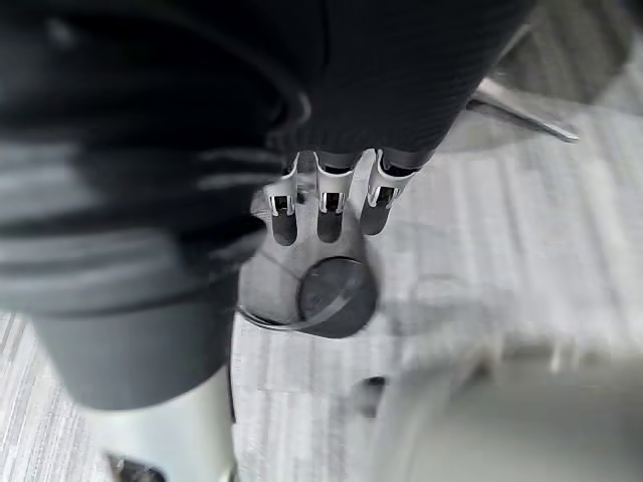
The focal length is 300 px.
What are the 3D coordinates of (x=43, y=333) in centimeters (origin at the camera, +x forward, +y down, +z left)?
(4.9, 1.3, 4.3)

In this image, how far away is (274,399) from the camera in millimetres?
595

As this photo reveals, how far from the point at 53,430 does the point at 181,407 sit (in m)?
1.03

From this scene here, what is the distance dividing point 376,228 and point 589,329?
519 mm

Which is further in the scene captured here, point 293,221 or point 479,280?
point 479,280

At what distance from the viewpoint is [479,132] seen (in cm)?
64.4

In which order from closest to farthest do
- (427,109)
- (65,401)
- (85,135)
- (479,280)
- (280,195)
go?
(85,135), (427,109), (280,195), (479,280), (65,401)

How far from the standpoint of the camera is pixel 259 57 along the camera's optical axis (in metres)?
0.04

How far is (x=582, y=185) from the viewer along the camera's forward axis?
548 mm

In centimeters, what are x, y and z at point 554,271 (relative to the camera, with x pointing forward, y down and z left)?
(52.2, 3.1, -41.6)

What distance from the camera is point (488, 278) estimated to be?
0.55 m

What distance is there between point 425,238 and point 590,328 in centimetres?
29.4

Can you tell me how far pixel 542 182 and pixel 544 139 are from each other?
9.5 cm

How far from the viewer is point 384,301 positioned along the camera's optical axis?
591mm

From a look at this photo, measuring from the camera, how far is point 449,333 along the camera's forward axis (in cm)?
53.8

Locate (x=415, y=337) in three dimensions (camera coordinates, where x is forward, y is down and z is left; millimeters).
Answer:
(551, 153, -186)

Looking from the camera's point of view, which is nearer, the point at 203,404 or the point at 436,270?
the point at 203,404

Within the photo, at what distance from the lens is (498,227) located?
0.57 m

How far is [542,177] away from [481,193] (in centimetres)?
10.6

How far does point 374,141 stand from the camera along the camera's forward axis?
7.5cm

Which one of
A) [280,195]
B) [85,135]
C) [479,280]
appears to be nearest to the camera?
[85,135]

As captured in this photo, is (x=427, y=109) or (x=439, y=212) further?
(x=439, y=212)

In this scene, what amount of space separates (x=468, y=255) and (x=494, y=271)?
0.05m
